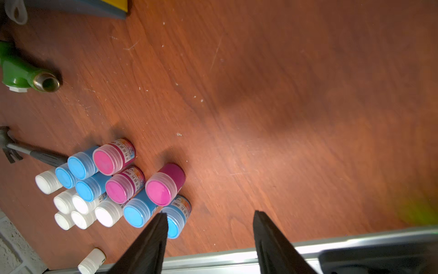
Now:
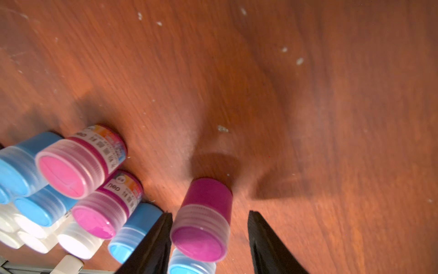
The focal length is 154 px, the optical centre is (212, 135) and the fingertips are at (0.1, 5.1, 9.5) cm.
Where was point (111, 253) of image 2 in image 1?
[126, 217]
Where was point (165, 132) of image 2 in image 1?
[153, 139]
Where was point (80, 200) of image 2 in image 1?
[110, 179]
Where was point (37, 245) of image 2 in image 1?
[81, 222]
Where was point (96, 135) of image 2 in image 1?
[120, 142]
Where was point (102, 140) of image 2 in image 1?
[122, 145]
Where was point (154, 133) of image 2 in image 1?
[148, 140]
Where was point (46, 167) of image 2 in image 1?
[97, 157]
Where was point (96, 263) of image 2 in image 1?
[115, 255]
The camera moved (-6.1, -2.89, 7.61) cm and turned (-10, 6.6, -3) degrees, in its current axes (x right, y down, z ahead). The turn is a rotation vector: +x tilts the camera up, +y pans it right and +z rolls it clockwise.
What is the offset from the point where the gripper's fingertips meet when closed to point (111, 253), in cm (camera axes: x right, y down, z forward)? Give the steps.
Match in image 1: (126, 217)
Lens distortion: small
Corrected for the turn = (126, 217) rotated by (10, -6.6, 3) degrees = (105, 185)
Shift in y = 185 - 253 = -68 px
Pixels from centre = 185 - 135 = 50 px
Depth = (focal length * move down - pixels from centre * move ahead) / shift = (154 * (-2.89) - 50 * 7.61) / (-68) = (-445.06 - 380.5) / (-68) = -825.56 / (-68) = 12.1 cm
Right of the camera ~ -8.0 cm
Down from the camera ~ 8.7 cm
From the fingertips = (right, down, depth) - fingertips = (-8.0, 8.7, 12.1) - (0.1, 5.1, 9.5) = (-8.1, 3.6, 2.6) cm
If I closed now, would that point be between the fingertips? no
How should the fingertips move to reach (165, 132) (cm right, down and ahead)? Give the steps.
Match in image 1: (153, 139)
Lens distortion: small
Corrected for the turn = (153, 139) rotated by (10, -6.6, 3) degrees = (131, 108)
Shift in x = 131 - 165 = -34 px
Pixels from centre = 131 - 212 = -81 px
Depth = (focal length * move right - pixels from centre * move ahead) / shift = (154 * (-6.1) - (-81) * 7.61) / (-34) = (-939.4 - (-616.41)) / (-34) = -322.99 / (-34) = 9.5 cm
Right of the camera = (x - centre x) * depth / focal length = (165 - 212) * 9.5 / 154 = -2.9 cm
Down from the camera = (y - centre y) * depth / focal length = (132 - 135) * 9.5 / 154 = -0.2 cm
From the fingertips = (right, down, depth) - fingertips = (-2.9, -0.2, 9.5) - (0.1, 5.1, 9.5) = (-3.0, -5.3, 0.0) cm
If I closed now, would that point be between the fingertips? no
